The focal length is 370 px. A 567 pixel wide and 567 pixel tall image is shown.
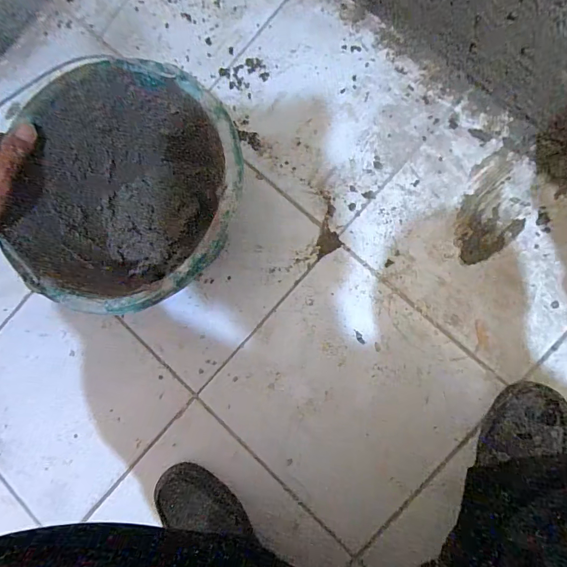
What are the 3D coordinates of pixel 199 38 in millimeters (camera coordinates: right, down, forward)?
(-131, -384, 578)

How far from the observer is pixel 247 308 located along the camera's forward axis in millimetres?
536

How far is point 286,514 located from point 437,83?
25.18 inches

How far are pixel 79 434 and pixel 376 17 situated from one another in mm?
767

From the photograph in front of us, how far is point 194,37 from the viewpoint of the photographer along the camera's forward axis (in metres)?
0.580

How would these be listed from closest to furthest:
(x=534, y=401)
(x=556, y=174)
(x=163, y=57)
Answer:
(x=534, y=401)
(x=556, y=174)
(x=163, y=57)

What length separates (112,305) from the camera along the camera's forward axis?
0.381 metres

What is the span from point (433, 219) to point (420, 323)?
0.145 meters

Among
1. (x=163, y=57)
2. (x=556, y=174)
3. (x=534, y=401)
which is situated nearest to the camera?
(x=534, y=401)

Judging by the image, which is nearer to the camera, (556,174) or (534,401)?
(534,401)

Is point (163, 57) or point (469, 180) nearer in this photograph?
point (469, 180)

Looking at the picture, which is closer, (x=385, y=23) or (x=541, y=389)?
(x=541, y=389)

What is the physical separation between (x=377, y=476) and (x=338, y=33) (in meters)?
0.640

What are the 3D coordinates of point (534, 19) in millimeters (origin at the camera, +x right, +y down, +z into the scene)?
(269, -283, 400)

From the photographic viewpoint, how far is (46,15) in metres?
0.601

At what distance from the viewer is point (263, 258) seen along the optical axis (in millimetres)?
541

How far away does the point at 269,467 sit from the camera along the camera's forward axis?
0.519 m

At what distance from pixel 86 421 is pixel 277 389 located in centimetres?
29.9

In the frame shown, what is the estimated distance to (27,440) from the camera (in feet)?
1.893

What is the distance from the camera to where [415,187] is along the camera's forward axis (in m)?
0.523

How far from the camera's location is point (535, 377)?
1.602ft

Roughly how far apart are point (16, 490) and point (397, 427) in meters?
0.589

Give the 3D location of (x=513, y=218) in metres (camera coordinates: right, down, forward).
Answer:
(0.308, -0.087, 0.502)
